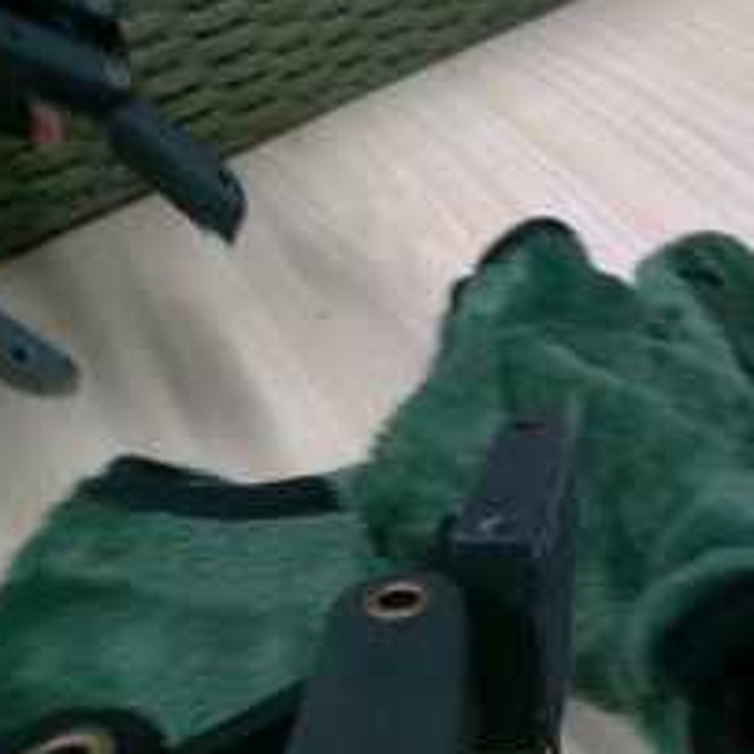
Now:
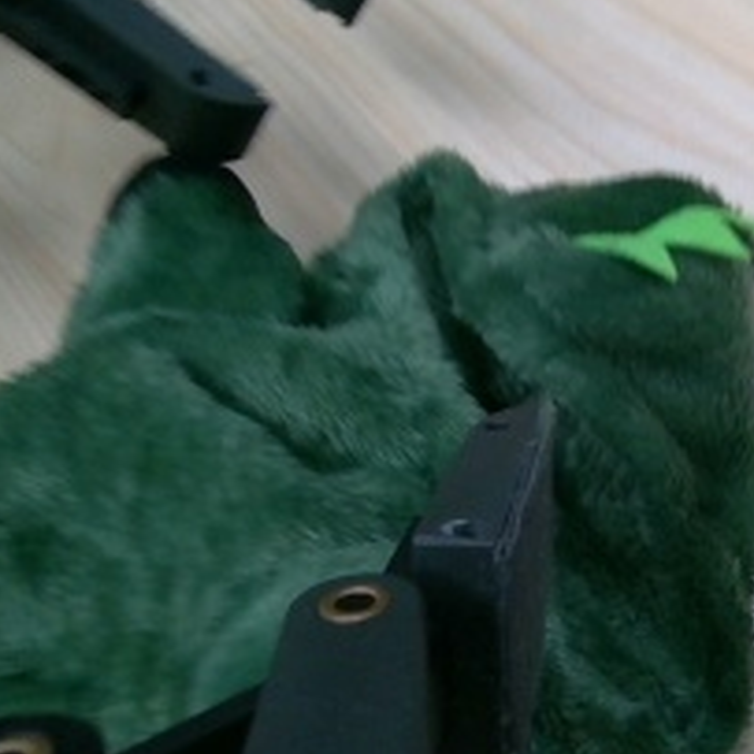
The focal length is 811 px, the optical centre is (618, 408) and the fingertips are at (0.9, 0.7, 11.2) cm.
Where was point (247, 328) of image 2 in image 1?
[621, 337]
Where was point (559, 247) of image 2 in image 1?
out of view
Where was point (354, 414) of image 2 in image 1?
[701, 400]
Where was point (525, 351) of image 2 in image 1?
out of view
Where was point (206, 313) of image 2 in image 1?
[587, 326]
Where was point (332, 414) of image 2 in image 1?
[689, 398]
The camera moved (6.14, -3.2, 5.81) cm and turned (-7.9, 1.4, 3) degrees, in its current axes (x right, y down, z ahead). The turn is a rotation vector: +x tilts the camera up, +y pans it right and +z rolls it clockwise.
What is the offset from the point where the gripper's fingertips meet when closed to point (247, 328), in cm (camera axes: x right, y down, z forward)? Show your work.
In image 1: (621, 337)
Lens distortion: small
Corrected for the turn = (621, 337) rotated by (7.9, -1.4, -3) degrees = (594, 223)
Shift in x = 594 − 247 = 347 px
Pixels from centre = 594 − 618 = -24 px
Depth = (focal length × move right − pixels from centre × move ahead) ÷ shift = (811 × 6.14 − (-24) × 5.81) ÷ 347 = (4979.54 − (-139.44)) ÷ 347 = 5118.98 ÷ 347 = 14.8 cm
Right of the camera = (x − centre x) × depth ÷ focal length = (247 − 618) × 14.8 ÷ 811 = -6.8 cm
Down from the camera = (y − centre y) × depth ÷ focal length = (328 − 408) × 14.8 ÷ 811 = -1.5 cm
Offset = (right, down, depth) − fingertips = (-6.8, -1.5, 14.8) − (0.9, 0.7, 11.2) = (-7.7, -2.2, 3.6) cm
Between the fingers? no
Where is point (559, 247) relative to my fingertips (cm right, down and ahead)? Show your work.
In image 1: out of view, so can't triangulate
Depth ≈ 15.1 cm
Right of the camera = (x − centre x) × depth ÷ focal length = (559 − 618) × 15.1 ÷ 811 = -1.1 cm
Down from the camera = (y − centre y) × depth ÷ focal length = (247 − 408) × 15.1 ÷ 811 = -3.0 cm
Offset = (right, down, depth) − fingertips = (-1.1, -3.0, 15.1) − (0.9, 0.7, 11.2) = (-2.0, -3.7, 3.9) cm
Between the fingers? no
